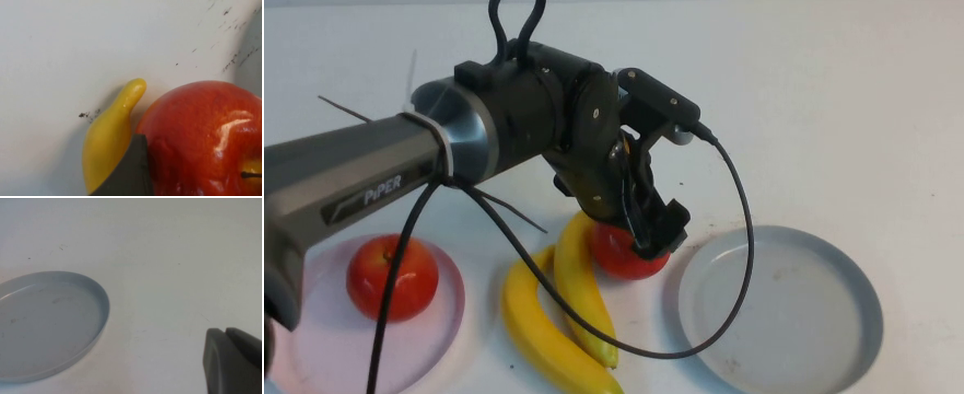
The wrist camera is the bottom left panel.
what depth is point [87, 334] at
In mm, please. roughly 291 mm
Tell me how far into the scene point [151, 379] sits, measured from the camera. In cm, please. roughly 24.6 cm
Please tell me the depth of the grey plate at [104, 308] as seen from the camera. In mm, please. roughly 319 mm
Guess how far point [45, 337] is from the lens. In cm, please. roughly 29.1 cm
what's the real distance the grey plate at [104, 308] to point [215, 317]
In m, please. roughly 0.140 m
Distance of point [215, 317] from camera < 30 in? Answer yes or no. yes
